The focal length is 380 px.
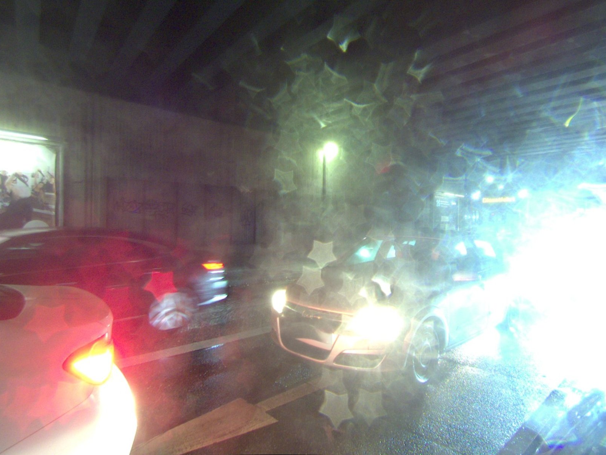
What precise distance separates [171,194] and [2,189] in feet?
14.2

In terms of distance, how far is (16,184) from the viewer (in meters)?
8.60

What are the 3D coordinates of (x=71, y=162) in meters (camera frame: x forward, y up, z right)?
(9.52, 1.64, -6.12)

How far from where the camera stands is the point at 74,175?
9.58 meters

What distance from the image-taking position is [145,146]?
1093 centimetres

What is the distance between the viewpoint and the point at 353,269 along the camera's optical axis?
15.2 feet

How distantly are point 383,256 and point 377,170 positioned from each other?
574 inches

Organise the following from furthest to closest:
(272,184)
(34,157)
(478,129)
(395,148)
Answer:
(395,148)
(478,129)
(272,184)
(34,157)

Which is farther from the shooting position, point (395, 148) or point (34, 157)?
point (395, 148)

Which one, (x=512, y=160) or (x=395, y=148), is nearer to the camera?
(x=395, y=148)

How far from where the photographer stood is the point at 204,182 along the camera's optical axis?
40.7ft

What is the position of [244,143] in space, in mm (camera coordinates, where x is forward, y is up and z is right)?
(13568, 2947, -2132)

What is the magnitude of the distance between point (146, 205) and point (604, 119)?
1650cm

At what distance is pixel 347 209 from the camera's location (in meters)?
18.0

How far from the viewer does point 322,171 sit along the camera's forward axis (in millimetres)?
16647

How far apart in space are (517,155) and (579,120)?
760 cm

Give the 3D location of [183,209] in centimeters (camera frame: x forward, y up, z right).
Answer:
(1181, 56, -383)

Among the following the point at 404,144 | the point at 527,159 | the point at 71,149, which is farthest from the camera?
the point at 527,159

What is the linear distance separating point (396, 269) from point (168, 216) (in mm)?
8367

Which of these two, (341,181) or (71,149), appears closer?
(71,149)

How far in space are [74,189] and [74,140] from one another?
124 cm

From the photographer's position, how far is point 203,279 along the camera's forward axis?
217 inches

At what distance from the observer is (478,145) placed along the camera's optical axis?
19363 millimetres
